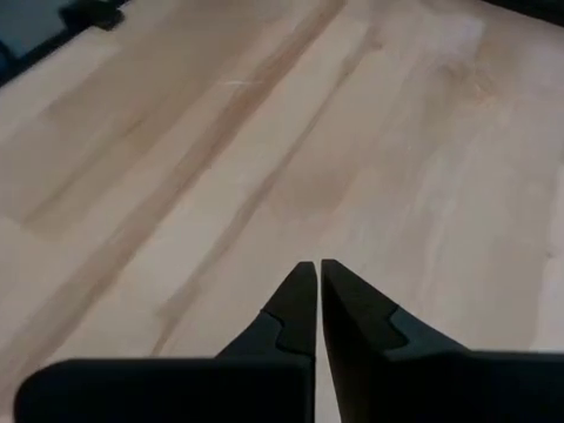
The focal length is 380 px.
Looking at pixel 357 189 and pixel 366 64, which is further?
pixel 366 64

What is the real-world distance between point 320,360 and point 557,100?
38.0cm

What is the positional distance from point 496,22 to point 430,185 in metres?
0.26

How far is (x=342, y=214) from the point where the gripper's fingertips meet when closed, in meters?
0.16

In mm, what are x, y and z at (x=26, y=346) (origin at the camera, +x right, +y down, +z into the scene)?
(-136, 72, 199)

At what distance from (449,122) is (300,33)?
0.541ft

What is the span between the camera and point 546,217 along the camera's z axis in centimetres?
27.6

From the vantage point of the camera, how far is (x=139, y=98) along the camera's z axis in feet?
1.00

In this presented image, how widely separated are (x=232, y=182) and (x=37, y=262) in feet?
0.43

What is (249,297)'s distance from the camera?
225 mm

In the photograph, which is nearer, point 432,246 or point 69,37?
point 432,246

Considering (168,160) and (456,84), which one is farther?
(456,84)

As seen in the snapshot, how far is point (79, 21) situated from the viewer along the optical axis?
35.0 centimetres

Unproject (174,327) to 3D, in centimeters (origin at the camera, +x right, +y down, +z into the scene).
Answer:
(-6.0, 6.5, 21.2)

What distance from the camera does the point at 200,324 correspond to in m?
0.21

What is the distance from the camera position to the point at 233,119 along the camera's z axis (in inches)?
11.82

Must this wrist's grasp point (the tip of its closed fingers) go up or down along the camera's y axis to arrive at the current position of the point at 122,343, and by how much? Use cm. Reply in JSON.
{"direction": "down", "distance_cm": 5.3}

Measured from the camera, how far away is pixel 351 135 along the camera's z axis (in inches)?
11.90

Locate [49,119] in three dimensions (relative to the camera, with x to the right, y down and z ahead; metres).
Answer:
(-0.176, -0.070, 0.284)

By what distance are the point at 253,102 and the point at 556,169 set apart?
0.25 meters

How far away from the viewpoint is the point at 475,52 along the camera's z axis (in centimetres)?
37.9

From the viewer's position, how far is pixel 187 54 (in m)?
0.34

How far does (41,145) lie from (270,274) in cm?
19.1

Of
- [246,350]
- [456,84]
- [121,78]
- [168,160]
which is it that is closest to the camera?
[246,350]

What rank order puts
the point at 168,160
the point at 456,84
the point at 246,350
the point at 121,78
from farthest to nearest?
the point at 456,84, the point at 121,78, the point at 168,160, the point at 246,350

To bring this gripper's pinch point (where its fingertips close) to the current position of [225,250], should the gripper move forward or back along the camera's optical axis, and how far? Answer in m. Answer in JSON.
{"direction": "forward", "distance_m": 0.130}

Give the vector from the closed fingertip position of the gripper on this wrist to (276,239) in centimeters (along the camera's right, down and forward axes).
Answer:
(-1.2, -0.1, 13.8)
